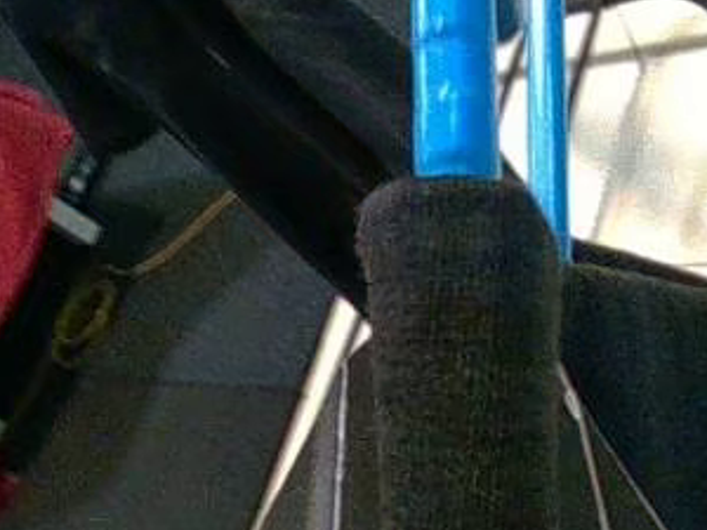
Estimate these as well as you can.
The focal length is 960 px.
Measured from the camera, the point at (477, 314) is 2.7in away.
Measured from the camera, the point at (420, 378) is 2.7in away.
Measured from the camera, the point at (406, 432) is 2.7in away.
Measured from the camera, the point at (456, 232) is 2.7in away.
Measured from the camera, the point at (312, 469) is 3.2in away.
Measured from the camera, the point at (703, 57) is 46.5in away.
